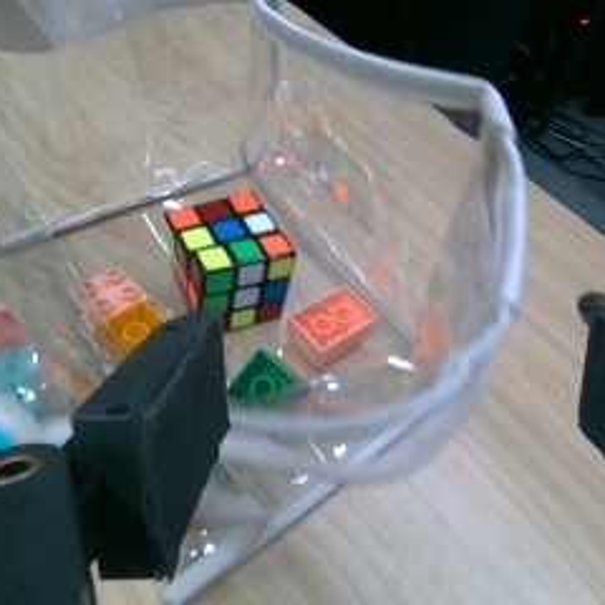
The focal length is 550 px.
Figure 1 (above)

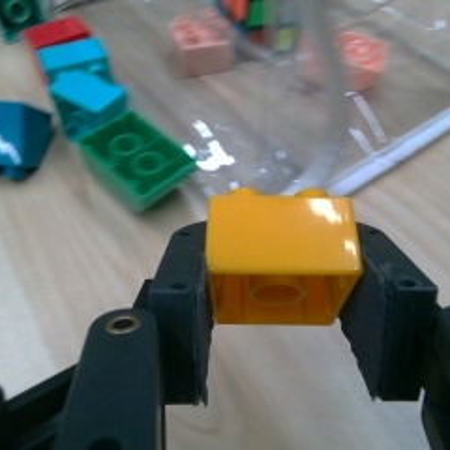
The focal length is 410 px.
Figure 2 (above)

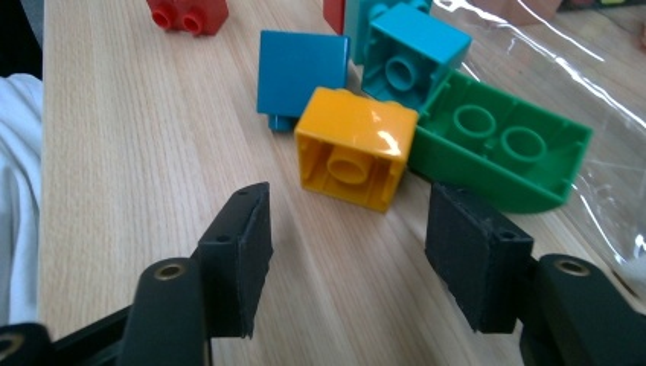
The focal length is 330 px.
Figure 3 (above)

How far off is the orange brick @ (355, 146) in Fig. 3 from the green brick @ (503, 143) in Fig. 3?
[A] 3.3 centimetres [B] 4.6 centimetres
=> B
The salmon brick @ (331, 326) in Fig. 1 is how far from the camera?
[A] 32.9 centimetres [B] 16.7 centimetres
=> A
